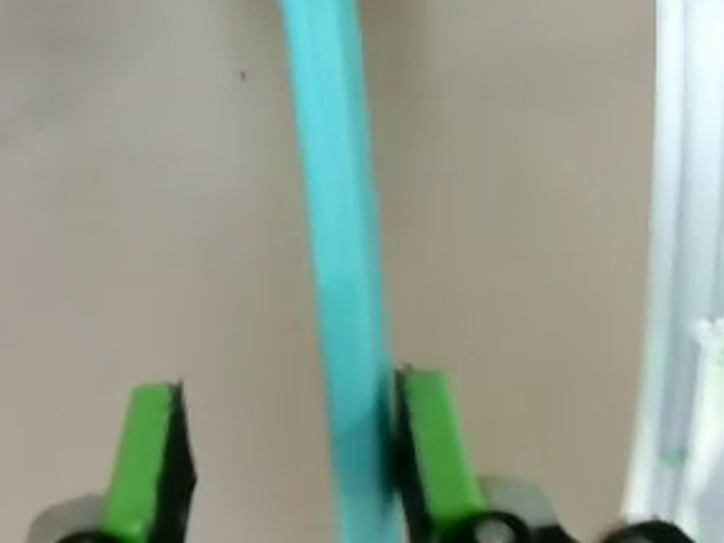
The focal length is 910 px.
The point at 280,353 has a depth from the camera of 40.1 centimetres.
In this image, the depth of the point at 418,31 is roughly 37.4 centimetres.
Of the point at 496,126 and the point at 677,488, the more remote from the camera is the point at 677,488.
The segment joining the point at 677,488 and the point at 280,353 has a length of 33.3 centimetres.
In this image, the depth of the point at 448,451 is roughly 12.5 centimetres.
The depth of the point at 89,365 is 39.5 centimetres.
